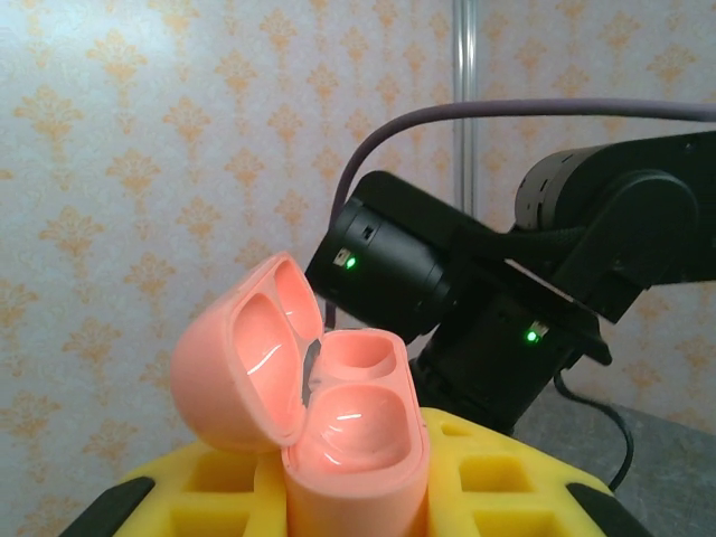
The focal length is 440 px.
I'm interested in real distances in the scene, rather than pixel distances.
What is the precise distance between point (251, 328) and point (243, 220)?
1.832 ft

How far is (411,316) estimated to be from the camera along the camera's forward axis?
0.640ft

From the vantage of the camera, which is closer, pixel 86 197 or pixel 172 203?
pixel 86 197

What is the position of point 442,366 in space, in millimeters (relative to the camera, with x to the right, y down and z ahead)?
(42, 46, 207)

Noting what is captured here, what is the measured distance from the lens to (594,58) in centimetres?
70.4

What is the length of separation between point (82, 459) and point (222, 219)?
1.072 feet

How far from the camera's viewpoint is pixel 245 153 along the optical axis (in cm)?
59.4

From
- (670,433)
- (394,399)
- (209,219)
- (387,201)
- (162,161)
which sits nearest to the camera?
(394,399)

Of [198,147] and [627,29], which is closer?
[198,147]

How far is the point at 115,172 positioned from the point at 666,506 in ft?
2.399

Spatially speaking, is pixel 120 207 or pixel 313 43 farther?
pixel 313 43

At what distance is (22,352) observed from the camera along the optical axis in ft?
1.487

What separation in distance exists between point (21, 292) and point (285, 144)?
1.204 ft

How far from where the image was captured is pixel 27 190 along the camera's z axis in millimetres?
440

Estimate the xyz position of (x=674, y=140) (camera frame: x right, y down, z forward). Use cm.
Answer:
(12.0, -4.8, 16.2)

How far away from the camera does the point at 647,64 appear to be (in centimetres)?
65.4

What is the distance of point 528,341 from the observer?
0.186 m

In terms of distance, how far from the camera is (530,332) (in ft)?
0.606

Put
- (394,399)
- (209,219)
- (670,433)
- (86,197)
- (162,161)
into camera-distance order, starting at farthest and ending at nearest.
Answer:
(670,433) → (209,219) → (162,161) → (86,197) → (394,399)

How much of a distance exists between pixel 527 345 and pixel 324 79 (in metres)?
0.586

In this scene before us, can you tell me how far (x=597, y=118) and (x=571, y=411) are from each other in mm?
478

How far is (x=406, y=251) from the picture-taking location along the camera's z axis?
193mm

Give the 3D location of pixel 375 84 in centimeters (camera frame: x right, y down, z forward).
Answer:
(3.8, -30.9, 73.2)
